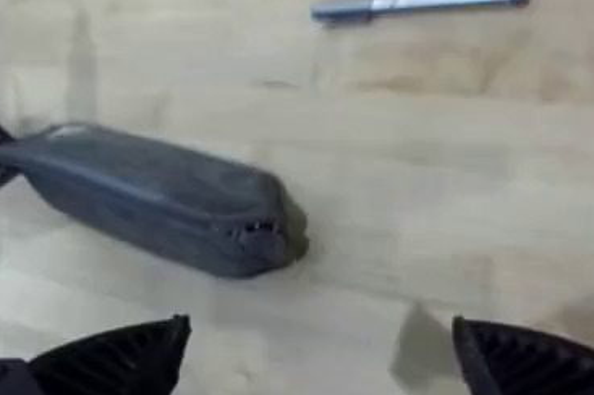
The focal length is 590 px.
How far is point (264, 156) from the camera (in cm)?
42.8
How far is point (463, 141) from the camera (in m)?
0.371
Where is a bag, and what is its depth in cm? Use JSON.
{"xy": [156, 195], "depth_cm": 35.6}
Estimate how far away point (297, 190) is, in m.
0.417
